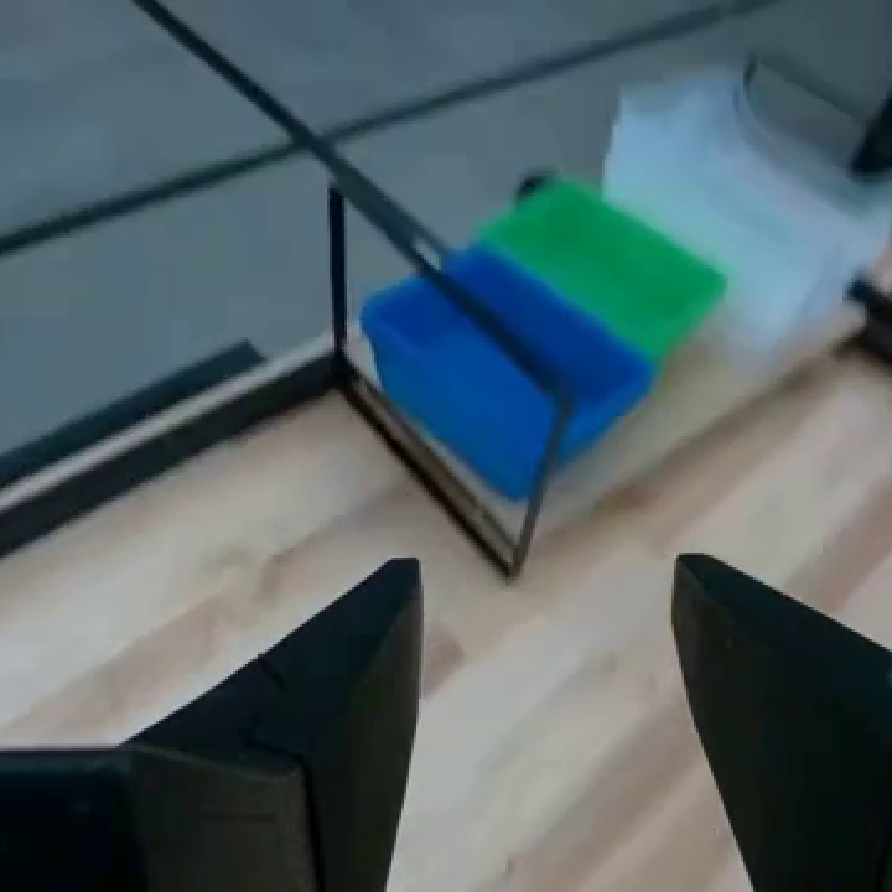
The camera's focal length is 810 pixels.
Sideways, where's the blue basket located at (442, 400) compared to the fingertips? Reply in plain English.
Close to 1.2 in to the left.
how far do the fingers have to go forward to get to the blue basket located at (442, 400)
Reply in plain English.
About 14.4 in along the axis.
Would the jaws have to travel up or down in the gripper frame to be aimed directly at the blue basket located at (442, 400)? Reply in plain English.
You'd move down.
